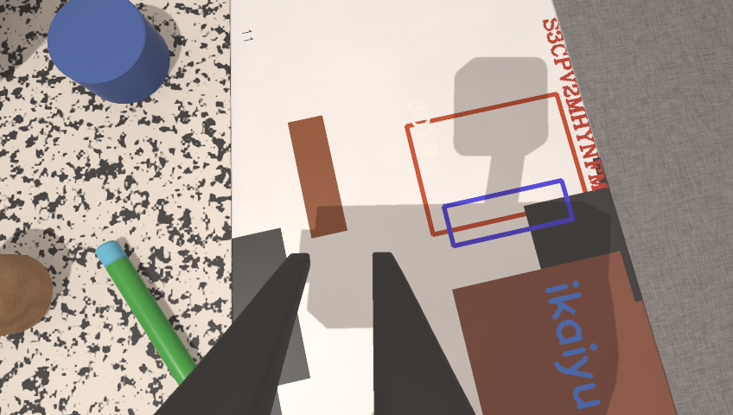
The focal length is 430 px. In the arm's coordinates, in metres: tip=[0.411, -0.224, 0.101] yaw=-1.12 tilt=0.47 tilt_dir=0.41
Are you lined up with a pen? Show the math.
Pen: pixel (146, 309)
Spot straight below the gripper: (348, 261)
Error right in the picture ≈ -0.093 m
Error up in the picture ≈ -0.022 m
Picture right, in the arm's axes = (cos(yaw), sin(yaw)) = (cos(-1.12), sin(-1.12)) = (0.436, -0.900)
Picture up, in the arm's axes = (-sin(yaw), cos(yaw)) = (0.900, 0.436)
Move = error right × picture right + error up × picture up = -0.093 × (0.436, -0.900) + (-0.022) × (0.900, 0.436) = (-0.060, 0.074) m
Goal = tip + move = (0.411, -0.224) + (-0.060, 0.074) = (0.351, -0.150) m
Length of the move = √((-0.060)² + 0.074²) = 0.095 m
Lined up (within 0.02 m)? 0.095 ≥ 0.02, so no
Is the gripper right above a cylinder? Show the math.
Cylinder: pixel (109, 49)
Spot straight below the gripper: (348, 261)
Error right in the picture ≈ -0.109 m
Error up in the picture ≈ 0.097 m
Picture right, in the arm's axes = (cos(yaw), sin(yaw)) = (cos(-1.12), sin(-1.12)) = (0.436, -0.900)
Picture up, in the arm's axes = (-sin(yaw), cos(yaw)) = (0.900, 0.436)
Move = error right × picture right + error up × picture up = -0.109 × (0.436, -0.900) + 0.097 × (0.900, 0.436) = (0.040, 0.140) m
Goal = tip + move = (0.411, -0.224) + (0.040, 0.140) = (0.451, -0.084) m
Length of the move = √(0.040² + 0.140²) = 0.146 m
Lined up (within 0.02 m)? 0.146 ≥ 0.02, so no
